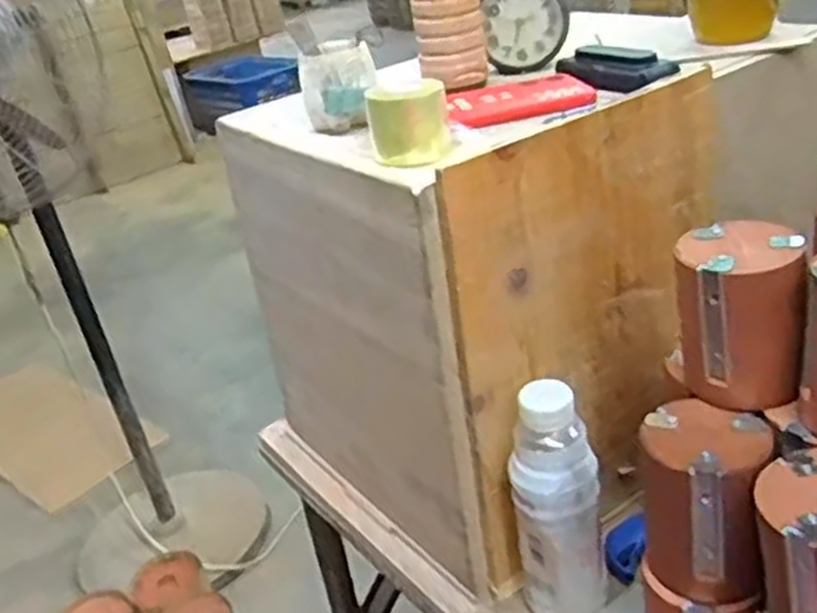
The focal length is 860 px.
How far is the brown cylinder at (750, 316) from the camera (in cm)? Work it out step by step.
Opposite edges: (741, 219), (741, 411)
Real size ≈ 12.5 cm
Size in pixels = 411 − 219 = 192 px
Depth = focal length × real size / size in pixels = 860 × 12.5 / 192 = 56.0 cm
